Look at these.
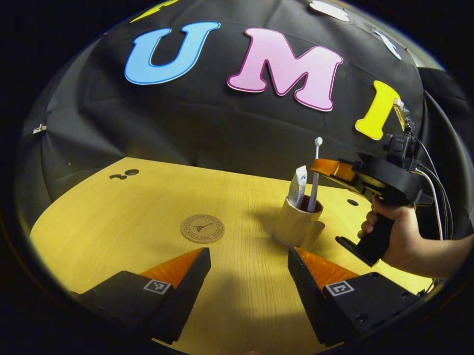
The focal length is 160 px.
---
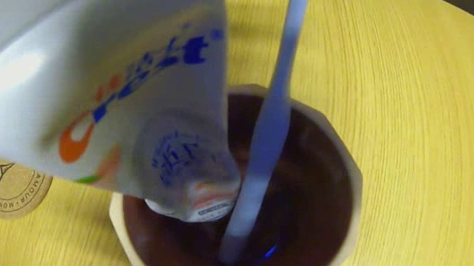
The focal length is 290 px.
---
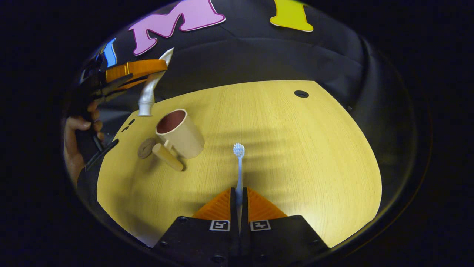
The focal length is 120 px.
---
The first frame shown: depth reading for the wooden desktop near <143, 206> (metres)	0.322
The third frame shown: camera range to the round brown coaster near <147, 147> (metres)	0.314
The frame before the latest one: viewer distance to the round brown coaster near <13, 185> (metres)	0.174
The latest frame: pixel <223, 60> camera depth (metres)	0.352
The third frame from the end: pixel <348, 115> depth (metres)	0.434
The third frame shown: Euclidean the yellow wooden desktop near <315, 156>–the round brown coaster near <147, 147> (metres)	0.473
